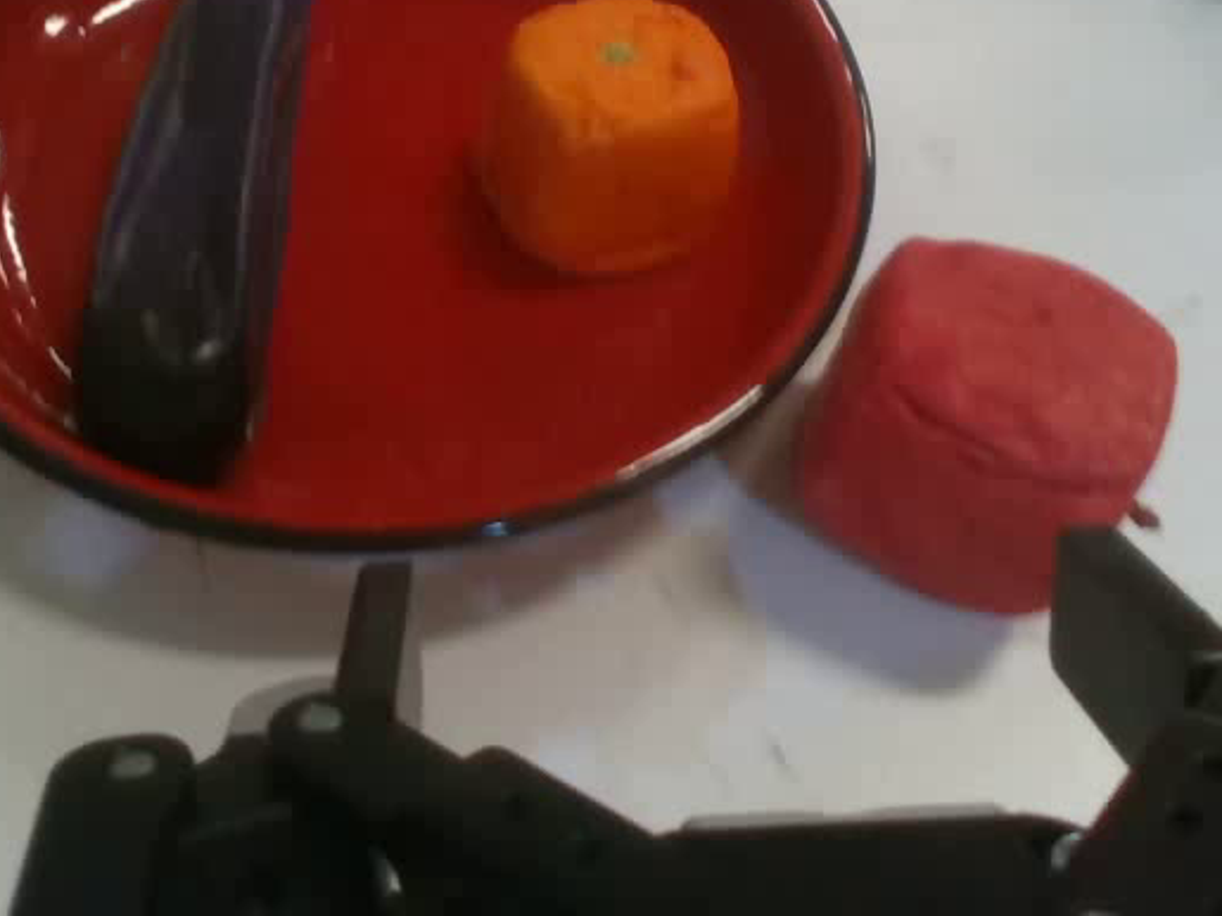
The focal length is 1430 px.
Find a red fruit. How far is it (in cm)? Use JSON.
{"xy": [985, 423], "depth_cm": 27.6}
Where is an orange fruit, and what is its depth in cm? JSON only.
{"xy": [608, 134], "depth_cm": 33.3}
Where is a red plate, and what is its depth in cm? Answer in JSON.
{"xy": [395, 416], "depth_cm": 34.0}
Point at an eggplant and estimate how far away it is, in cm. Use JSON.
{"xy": [200, 181], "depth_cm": 33.1}
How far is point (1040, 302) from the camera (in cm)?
28.8
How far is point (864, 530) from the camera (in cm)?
30.9
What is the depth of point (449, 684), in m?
0.31
